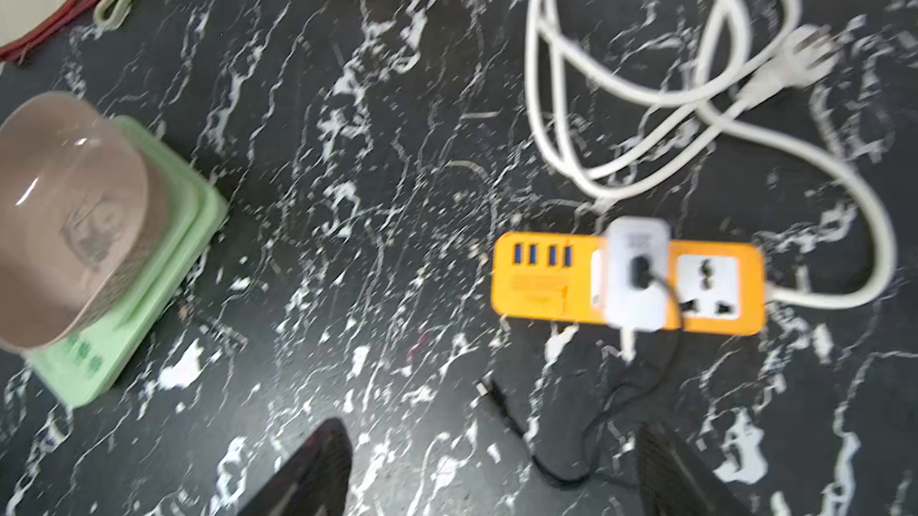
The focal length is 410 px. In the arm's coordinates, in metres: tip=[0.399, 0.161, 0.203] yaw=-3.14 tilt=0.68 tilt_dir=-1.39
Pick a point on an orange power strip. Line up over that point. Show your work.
Orange power strip: at (546, 269)
Going straight down, the gripper lands at: (535, 346)
Gap right in the image ≈ 0.009 m
Gap up in the image ≈ 0.047 m
Image right, in the arm's axes = (cos(yaw), sin(yaw)) = (cos(-3.14), sin(-3.14)) = (-1.000, -0.002)
Image up, in the arm's axes = (-sin(yaw), cos(yaw)) = (0.002, -1.000)
Move = gap right * image right + gap up * image up = 0.009 * (-1.000, -0.002) + 0.047 * (0.002, -1.000) = (-0.009, -0.047) m
Target = tip + move = (0.399, 0.161) + (-0.009, -0.047) = (0.390, 0.114) m
Length of the move = sqrt((-0.009)^2 + (-0.047)^2) = 0.048 m
Already lined up (within 0.02 m)? 0.048 >= 0.02, so no
